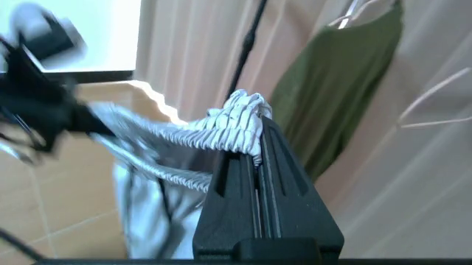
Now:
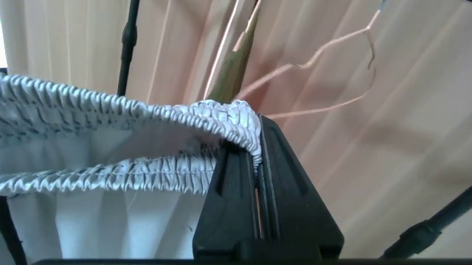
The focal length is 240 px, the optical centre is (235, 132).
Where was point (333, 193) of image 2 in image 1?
[443, 222]
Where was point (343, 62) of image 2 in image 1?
out of view
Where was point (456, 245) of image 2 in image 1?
out of view
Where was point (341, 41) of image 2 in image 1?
out of view
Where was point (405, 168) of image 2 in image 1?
out of view
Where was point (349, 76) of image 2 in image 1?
out of view
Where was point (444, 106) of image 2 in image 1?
out of view
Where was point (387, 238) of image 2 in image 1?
out of view
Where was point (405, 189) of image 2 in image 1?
out of view
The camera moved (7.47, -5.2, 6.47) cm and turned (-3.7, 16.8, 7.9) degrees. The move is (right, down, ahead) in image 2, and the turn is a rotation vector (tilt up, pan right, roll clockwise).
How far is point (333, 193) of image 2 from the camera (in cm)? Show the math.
Same point in image 1: (443, 222)
Lens distortion: small
Without the rotation = (443, 222) rotated by (3.7, -16.8, -7.9) degrees = (347, 171)
Disparity in y = 171 - 193 = -22 px
Pixels from centre = 171 - 132 = 39 px
Depth = (focal length × move down - pixels from centre × move ahead) / disparity = (240 × (-5.2) - 39 × 6.47) / (-22) = (-1248 - 252.33) / (-22) = -1500.33 / (-22) = 68.2 cm
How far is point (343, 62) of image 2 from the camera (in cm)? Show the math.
Same point in image 1: out of view, so can't triangulate
Estimated depth ≈ 53.2 cm
